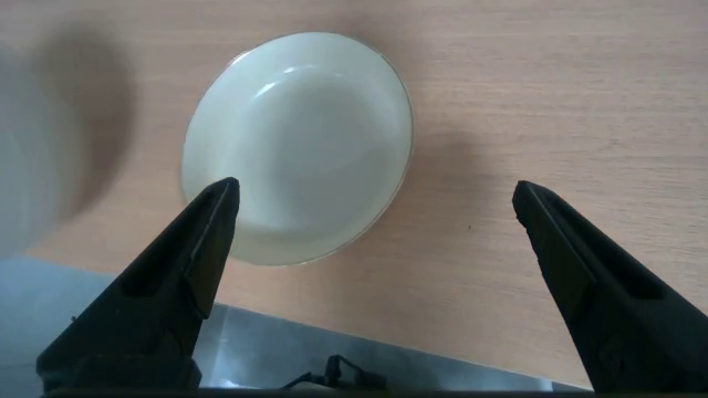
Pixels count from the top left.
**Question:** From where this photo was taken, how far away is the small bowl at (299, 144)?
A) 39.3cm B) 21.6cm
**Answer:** B) 21.6cm

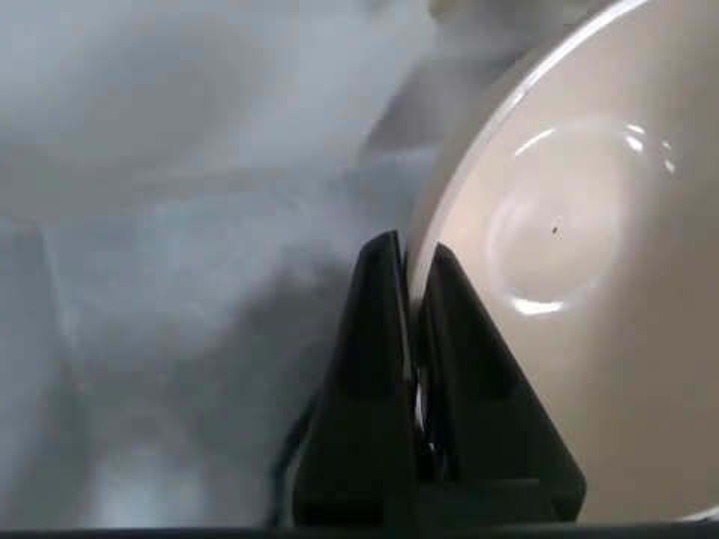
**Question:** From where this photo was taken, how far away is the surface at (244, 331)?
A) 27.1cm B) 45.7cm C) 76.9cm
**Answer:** C) 76.9cm

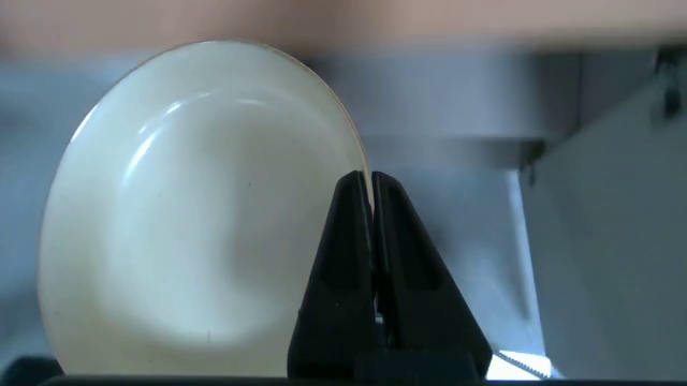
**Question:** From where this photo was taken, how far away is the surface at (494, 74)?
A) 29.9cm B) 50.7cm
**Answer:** B) 50.7cm

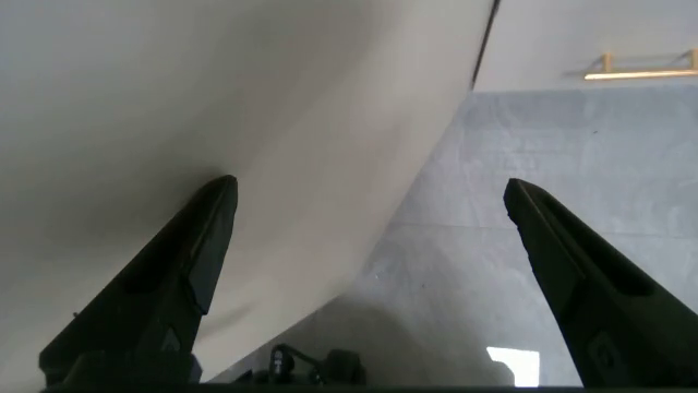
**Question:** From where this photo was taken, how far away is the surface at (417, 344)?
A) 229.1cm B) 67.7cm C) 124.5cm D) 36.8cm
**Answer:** B) 67.7cm

